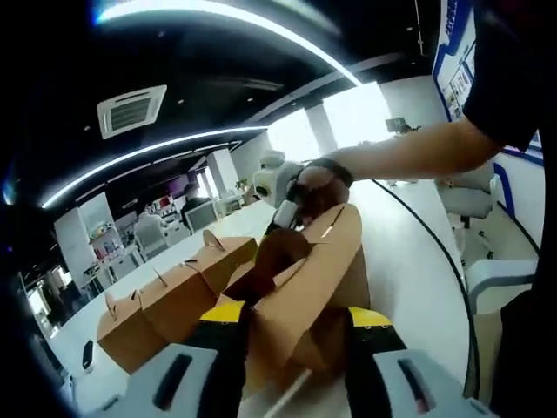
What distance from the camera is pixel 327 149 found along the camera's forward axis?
411.7 cm

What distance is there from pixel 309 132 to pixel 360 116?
135.3 cm

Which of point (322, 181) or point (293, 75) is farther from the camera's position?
point (293, 75)

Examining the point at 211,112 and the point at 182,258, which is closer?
the point at 182,258

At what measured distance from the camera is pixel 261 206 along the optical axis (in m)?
1.073

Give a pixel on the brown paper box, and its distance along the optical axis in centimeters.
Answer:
(318,279), 11.6 centimeters

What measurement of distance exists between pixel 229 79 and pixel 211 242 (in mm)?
2987

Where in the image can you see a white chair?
[470, 202]

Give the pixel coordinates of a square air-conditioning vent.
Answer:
(132,111)

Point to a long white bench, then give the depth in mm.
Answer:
[409, 252], 236 mm

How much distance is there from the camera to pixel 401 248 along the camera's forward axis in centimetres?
25.4

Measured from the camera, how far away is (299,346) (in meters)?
0.081

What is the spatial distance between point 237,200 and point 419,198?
161.65 inches

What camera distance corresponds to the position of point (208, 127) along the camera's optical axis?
3.471 metres

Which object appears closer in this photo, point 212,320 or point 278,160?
point 212,320

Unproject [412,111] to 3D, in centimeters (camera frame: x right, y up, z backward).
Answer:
(253.5, 236.1, -269.7)

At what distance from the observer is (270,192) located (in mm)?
278

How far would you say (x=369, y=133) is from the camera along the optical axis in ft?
11.373

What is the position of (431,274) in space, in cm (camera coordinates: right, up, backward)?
(17.4, -6.4, -17.6)

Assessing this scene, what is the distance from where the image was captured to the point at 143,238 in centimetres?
192.8

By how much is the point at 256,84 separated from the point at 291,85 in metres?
0.873
